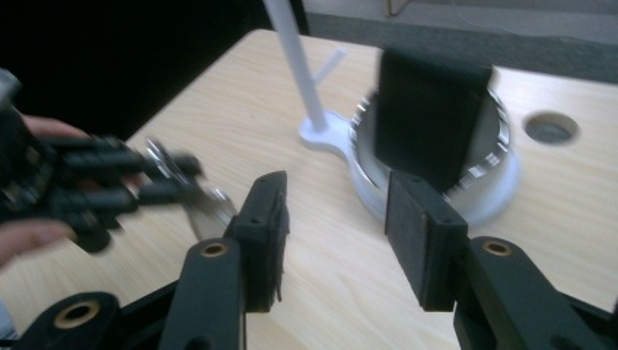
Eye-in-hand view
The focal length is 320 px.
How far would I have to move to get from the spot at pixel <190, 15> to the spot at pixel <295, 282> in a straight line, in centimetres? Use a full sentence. The real-world distance between the spot at pixel <190, 15> and the spot at pixel <295, 282> is approximately 63.9 cm.
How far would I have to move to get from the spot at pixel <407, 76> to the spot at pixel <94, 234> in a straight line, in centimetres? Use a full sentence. The real-world distance between the spot at pixel <407, 76> and the spot at pixel <94, 234> is approximately 25.0 cm.
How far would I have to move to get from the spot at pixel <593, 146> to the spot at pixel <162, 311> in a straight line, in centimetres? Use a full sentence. The real-world distance between the spot at pixel <593, 146> and the spot at pixel <162, 311> is approximately 40.1 cm.
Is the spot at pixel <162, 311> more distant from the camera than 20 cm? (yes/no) no
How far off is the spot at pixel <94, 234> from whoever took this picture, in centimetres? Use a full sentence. The spot at pixel <94, 234> is at a depth of 19.8 cm.
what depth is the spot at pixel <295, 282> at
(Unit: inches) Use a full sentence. The range from the camera to the spot at pixel <295, 282> is 12.4 in.
